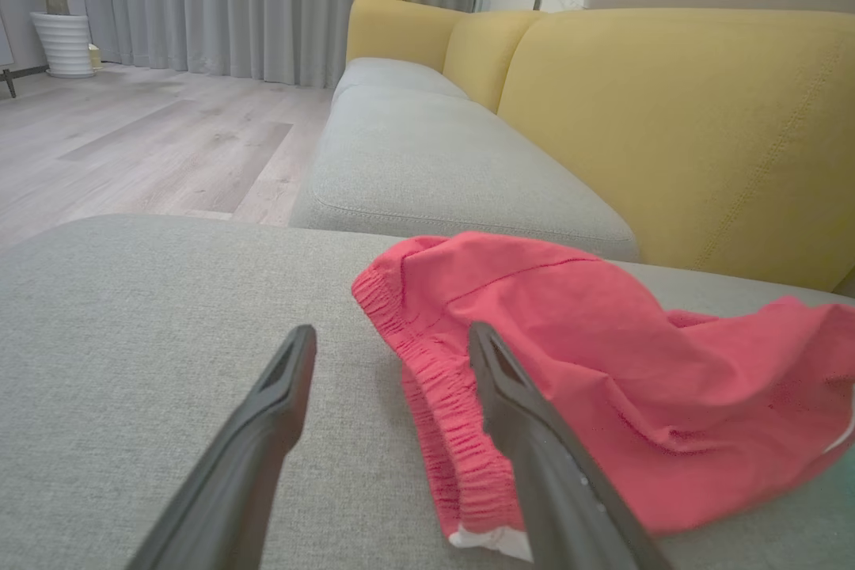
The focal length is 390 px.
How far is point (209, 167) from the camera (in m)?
1.51
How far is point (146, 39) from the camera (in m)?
3.07
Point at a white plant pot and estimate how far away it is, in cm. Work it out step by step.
Pixel: (63, 36)
Edges: (42, 46), (88, 41)
Size in the image = √((88 − 42)² + (46 − 41)²) = 46 px
Physical size ≈ 28.2 cm
Distance from the camera = focal length × physical size ÷ size in the image = 390 × 28.2 ÷ 46 = 239.1 cm
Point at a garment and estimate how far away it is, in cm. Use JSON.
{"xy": [715, 406], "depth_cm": 17.4}
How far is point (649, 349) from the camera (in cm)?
17.9
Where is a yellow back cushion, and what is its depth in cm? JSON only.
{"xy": [715, 112], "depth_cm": 56.2}
